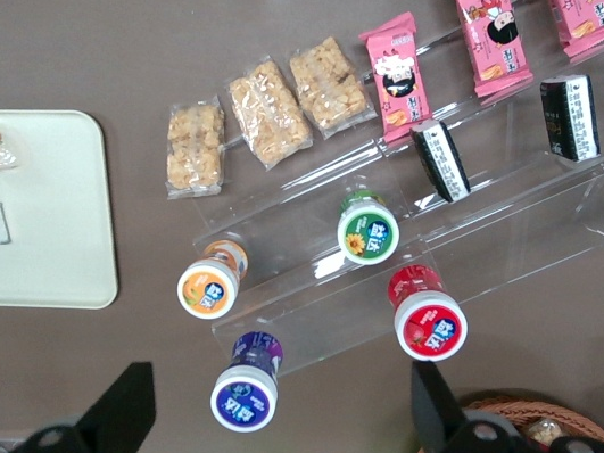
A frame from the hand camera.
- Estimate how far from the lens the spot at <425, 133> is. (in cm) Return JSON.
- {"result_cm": 38.9}
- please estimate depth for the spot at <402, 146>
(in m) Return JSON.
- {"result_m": 0.464}
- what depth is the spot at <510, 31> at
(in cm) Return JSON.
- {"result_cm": 42.7}
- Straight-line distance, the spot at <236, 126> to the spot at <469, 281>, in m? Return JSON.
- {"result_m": 0.349}
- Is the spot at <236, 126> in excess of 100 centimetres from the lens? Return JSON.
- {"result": false}
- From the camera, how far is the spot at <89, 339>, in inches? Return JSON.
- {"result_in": 25.0}
